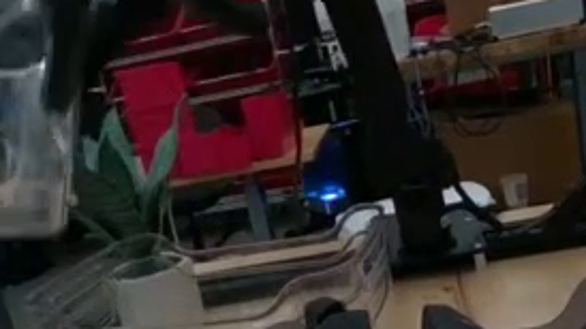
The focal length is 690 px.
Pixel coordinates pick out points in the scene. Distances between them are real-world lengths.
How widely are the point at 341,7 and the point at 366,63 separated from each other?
0.189 ft

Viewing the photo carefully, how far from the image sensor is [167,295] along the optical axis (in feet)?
2.42

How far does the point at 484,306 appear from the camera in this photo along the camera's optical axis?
636 millimetres

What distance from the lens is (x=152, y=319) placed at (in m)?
0.73

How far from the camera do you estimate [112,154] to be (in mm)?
744

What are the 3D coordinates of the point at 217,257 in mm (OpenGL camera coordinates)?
(-99, -124, -918)

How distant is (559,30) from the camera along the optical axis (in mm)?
2214

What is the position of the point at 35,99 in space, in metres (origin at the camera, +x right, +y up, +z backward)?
(-0.136, 0.034, -0.382)

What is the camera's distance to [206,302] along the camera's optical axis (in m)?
0.83

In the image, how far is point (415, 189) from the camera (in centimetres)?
72.8

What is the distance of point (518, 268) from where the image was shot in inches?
28.15

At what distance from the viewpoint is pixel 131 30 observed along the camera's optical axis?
37.5 centimetres

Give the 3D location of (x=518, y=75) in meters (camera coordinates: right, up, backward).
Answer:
(0.820, 0.320, -2.492)
